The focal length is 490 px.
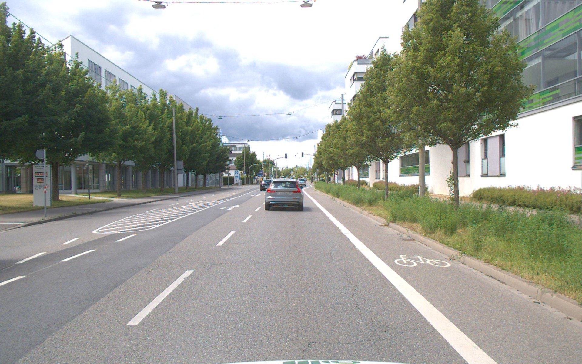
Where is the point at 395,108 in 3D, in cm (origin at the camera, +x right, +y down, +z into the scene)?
(314, -213, 1542)

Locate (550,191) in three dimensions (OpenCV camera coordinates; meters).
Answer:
(10.73, 0.51, 20.59)

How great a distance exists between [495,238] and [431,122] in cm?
550

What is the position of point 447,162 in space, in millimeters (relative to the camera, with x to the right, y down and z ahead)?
(11797, -1259, 38061)

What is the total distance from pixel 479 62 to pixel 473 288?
28.9 feet

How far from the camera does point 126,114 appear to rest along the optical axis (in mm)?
44177

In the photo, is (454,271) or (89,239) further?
(89,239)

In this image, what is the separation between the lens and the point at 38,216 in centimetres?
2315

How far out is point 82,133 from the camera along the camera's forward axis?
1169 inches

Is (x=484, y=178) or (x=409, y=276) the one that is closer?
(x=409, y=276)

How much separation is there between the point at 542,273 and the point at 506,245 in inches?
114

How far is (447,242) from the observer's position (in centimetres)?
1062

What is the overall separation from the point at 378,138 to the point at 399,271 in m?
17.4

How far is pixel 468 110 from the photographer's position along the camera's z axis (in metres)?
13.7

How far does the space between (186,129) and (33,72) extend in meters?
36.2

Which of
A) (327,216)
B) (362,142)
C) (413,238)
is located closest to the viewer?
(413,238)

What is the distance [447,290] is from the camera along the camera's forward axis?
672 cm

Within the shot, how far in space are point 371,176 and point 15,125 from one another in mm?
57379

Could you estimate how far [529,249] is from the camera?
8.80 m

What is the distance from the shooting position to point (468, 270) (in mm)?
8222

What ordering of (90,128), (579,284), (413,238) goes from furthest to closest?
(90,128)
(413,238)
(579,284)

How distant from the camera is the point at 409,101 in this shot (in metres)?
14.9

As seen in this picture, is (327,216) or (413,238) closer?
(413,238)
